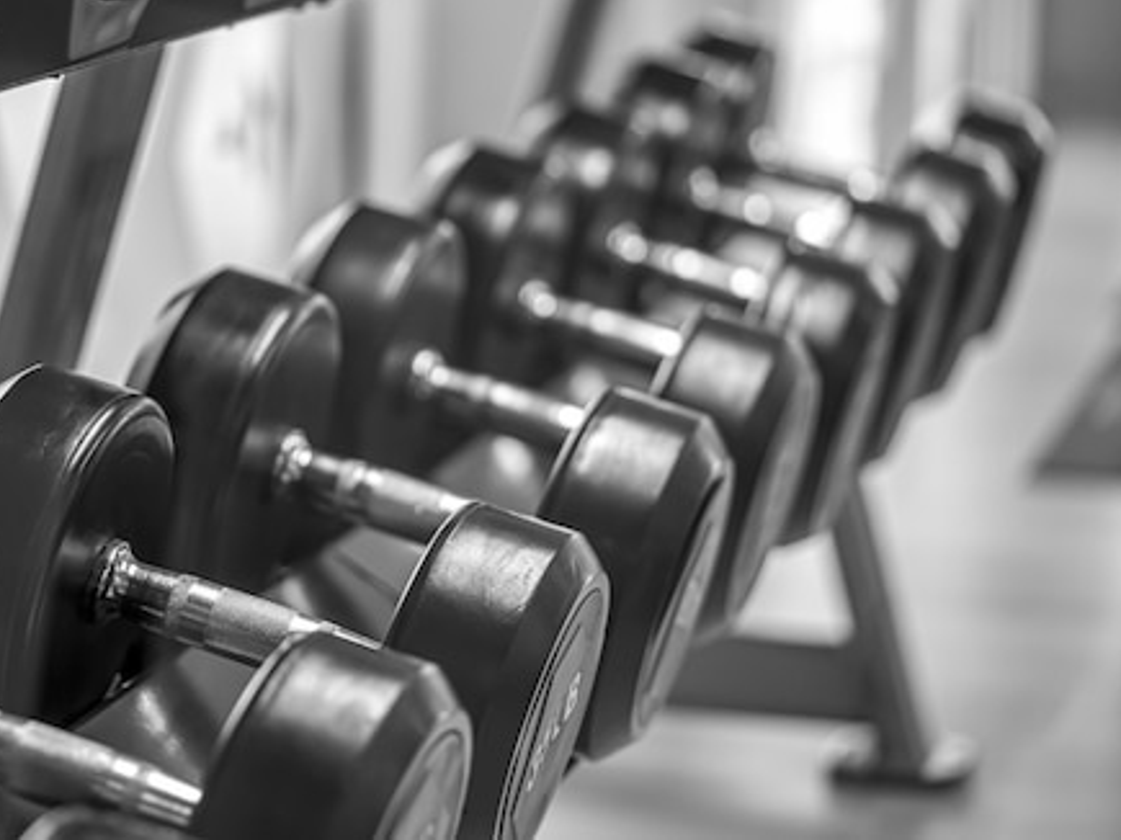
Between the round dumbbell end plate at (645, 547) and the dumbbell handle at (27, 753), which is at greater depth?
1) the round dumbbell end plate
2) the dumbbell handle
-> 1
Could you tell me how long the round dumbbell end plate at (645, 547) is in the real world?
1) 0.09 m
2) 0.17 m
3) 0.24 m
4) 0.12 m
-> 2
